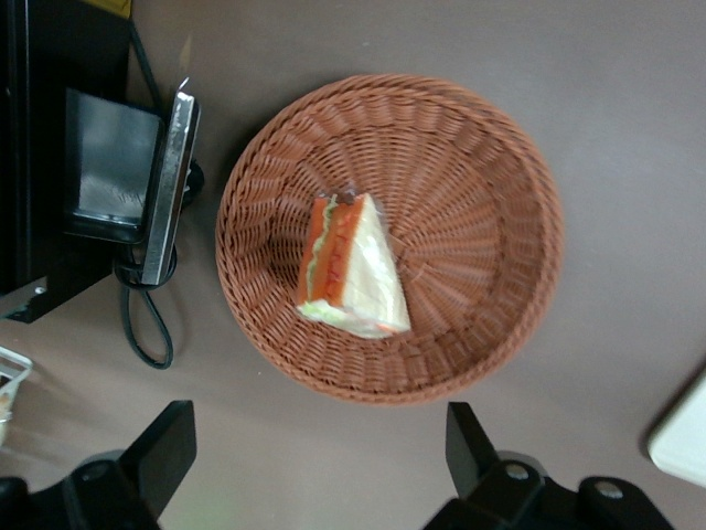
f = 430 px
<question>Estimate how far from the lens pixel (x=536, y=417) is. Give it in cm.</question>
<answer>47.8 centimeters</answer>
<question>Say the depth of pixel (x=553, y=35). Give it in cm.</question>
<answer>34.8 centimeters</answer>
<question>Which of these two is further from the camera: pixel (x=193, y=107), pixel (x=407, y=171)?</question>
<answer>Pixel (x=407, y=171)</answer>
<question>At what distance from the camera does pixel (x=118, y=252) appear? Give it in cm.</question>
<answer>40.1 centimeters</answer>
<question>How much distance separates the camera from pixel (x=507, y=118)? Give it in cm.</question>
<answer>31.9 centimeters</answer>
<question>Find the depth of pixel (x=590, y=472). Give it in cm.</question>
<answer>50.1 centimeters</answer>
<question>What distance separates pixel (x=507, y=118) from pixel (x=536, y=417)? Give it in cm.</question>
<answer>33.3 centimeters</answer>
